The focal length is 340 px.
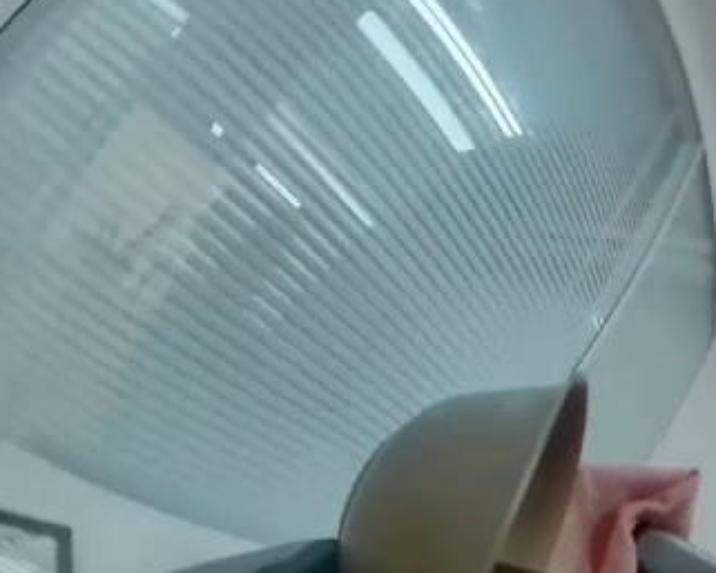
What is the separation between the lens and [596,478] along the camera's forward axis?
0.410 feet

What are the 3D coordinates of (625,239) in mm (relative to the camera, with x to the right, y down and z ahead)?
(616, -141, 689)

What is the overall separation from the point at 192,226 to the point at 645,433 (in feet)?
4.999

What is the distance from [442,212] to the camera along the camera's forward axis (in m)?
0.482

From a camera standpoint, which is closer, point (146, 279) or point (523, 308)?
point (146, 279)

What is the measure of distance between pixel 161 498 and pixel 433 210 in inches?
21.90

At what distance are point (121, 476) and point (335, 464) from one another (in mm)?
314

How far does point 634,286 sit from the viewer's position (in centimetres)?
73.1

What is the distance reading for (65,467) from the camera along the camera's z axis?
31.1 cm

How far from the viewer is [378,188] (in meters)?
0.440

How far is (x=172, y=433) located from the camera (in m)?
0.369

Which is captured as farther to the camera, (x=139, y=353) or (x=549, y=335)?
(x=549, y=335)

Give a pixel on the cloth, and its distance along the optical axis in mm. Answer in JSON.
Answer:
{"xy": [634, 522], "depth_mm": 109}

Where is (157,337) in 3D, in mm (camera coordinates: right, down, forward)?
(-235, 50, 357)

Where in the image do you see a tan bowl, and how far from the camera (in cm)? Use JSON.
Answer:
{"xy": [444, 527], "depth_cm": 6.2}

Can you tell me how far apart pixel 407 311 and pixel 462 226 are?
0.152 m

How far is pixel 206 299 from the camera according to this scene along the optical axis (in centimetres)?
37.5

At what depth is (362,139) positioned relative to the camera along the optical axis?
424 millimetres

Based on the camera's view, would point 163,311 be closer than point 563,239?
Yes
